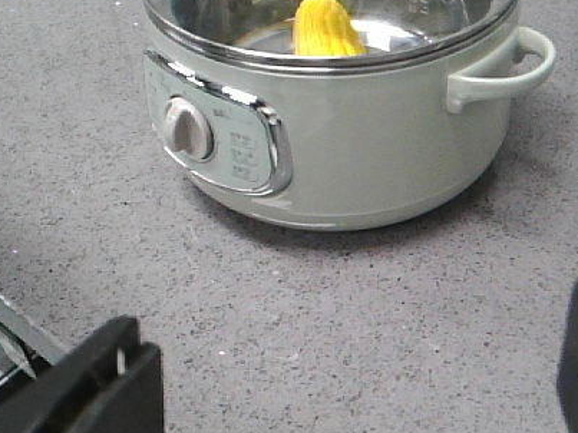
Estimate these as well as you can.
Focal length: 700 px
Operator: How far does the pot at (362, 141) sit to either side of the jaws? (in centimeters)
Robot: 0.6 cm right
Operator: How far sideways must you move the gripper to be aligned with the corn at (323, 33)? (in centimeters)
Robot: 1.9 cm left
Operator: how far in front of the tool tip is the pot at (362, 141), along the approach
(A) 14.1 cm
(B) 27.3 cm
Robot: (B) 27.3 cm
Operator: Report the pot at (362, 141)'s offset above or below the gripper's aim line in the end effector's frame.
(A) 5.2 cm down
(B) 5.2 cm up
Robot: (A) 5.2 cm down
